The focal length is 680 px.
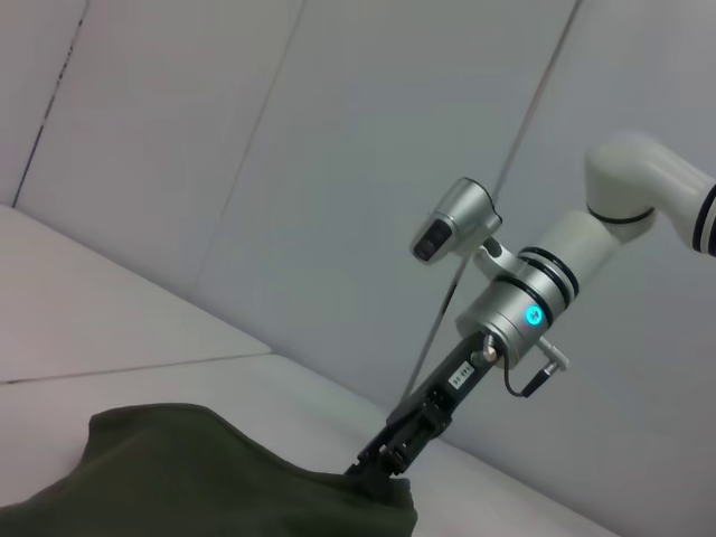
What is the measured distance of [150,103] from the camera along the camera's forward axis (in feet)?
3.58

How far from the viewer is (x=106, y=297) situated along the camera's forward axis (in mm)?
895

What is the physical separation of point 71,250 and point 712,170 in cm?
89.8

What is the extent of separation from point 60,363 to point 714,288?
28.31 inches

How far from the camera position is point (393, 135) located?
0.95 metres

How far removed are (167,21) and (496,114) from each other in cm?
54.7

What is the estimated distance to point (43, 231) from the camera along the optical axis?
1110 mm

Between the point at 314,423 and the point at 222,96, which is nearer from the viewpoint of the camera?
the point at 314,423

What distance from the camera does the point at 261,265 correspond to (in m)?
1.02

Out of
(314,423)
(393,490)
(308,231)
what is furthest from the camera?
(308,231)

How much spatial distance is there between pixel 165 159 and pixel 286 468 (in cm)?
69.2

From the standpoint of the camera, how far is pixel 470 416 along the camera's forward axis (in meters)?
0.90

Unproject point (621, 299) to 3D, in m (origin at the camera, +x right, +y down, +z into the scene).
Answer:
(0.333, 0.032, 0.844)

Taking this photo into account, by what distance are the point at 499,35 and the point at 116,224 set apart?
25.77 inches

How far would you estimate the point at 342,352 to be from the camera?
0.97 m

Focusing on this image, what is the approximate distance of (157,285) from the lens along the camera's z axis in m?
1.07

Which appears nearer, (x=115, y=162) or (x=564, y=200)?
(x=564, y=200)

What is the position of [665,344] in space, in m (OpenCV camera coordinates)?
(0.379, 0.086, 0.828)

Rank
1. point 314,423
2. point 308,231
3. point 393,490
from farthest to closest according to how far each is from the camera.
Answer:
point 308,231, point 314,423, point 393,490

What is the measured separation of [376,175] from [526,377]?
340 millimetres

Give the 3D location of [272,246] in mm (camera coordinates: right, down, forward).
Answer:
(-116, -39, 1013)

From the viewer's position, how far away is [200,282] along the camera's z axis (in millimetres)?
1057

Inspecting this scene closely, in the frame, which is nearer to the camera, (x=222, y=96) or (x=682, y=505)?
(x=682, y=505)
